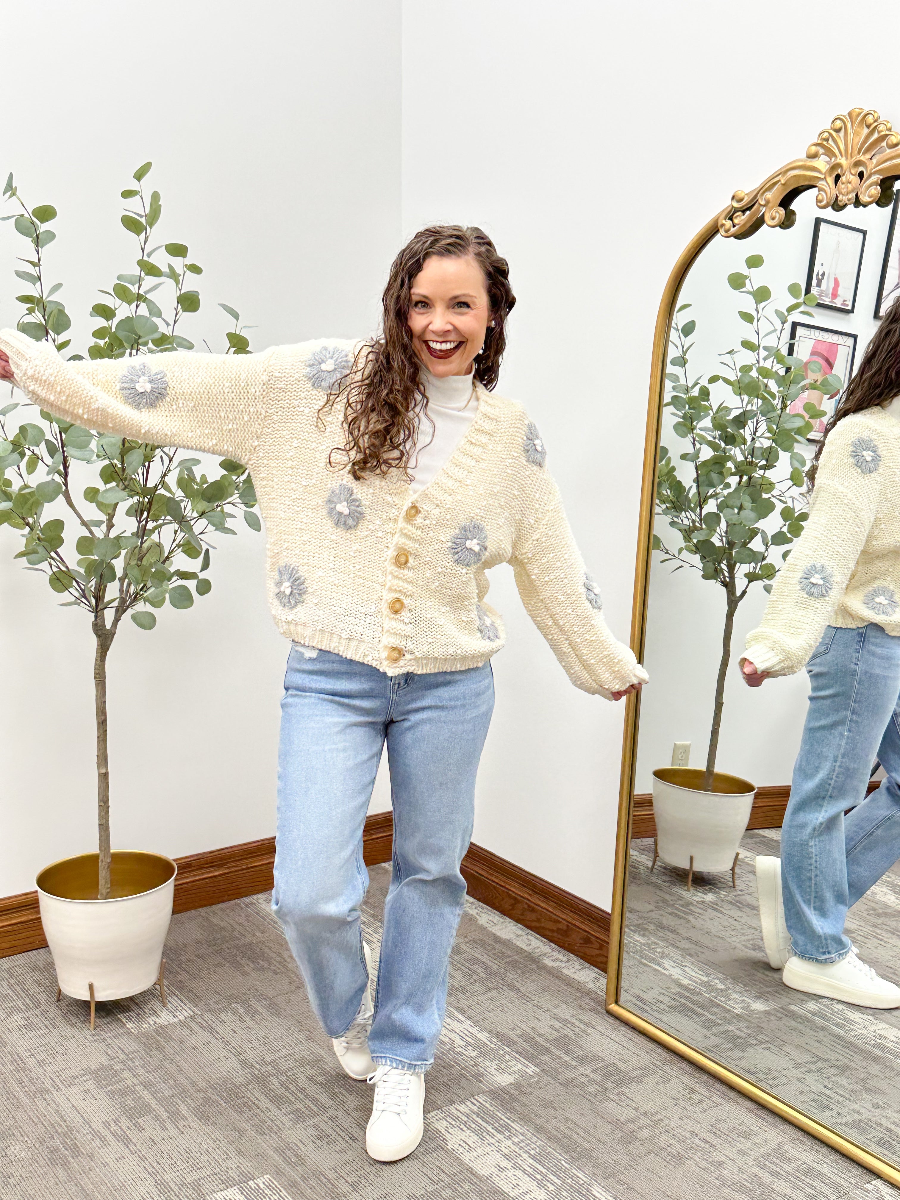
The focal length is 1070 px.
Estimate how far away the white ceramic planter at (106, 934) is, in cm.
206.1
